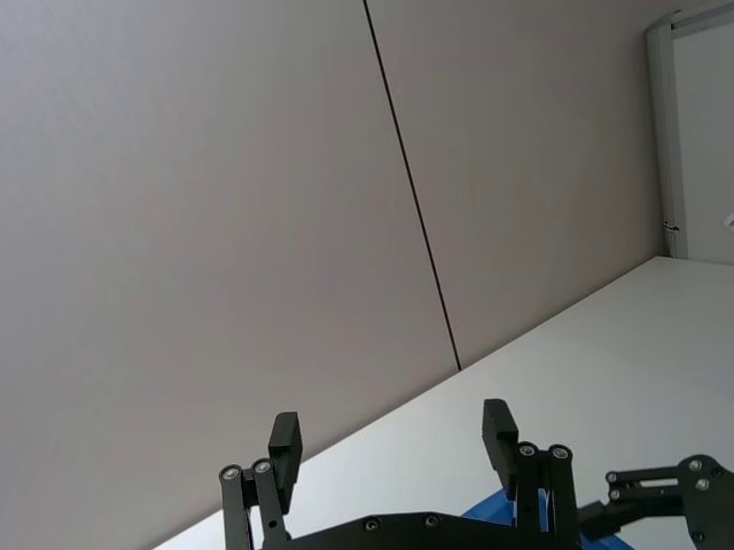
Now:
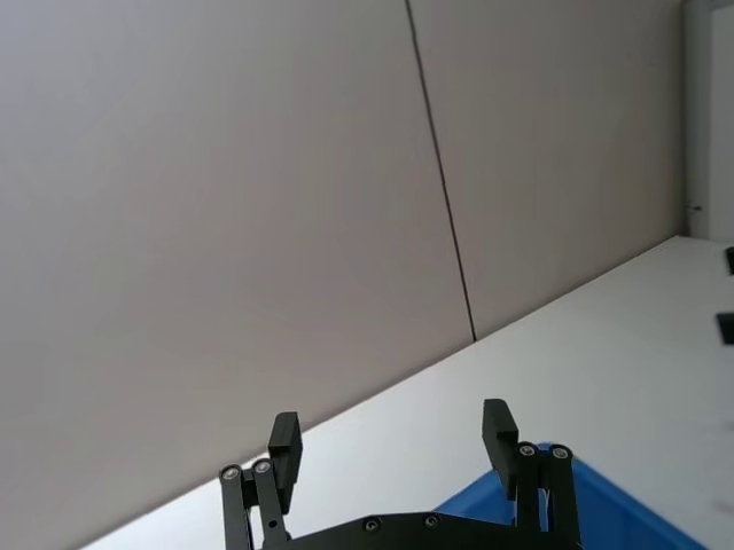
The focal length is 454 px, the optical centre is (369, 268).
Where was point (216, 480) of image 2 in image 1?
[201, 523]
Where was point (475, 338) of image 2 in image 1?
[460, 367]
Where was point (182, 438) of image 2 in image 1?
[166, 479]
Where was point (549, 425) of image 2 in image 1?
hidden
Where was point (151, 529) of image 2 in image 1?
out of view
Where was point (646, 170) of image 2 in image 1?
[623, 193]
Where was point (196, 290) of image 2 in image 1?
[179, 328]
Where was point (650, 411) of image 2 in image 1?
[637, 435]
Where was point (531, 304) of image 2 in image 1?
[517, 329]
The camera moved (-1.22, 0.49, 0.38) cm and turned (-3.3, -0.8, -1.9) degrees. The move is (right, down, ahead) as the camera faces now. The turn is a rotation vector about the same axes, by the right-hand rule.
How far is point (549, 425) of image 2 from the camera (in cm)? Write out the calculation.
In image 1: hidden, so can't triangulate
Estimated depth: about 43.3 cm
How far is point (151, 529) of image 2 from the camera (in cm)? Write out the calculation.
In image 1: out of view, so can't triangulate
Estimated depth: about 42.4 cm
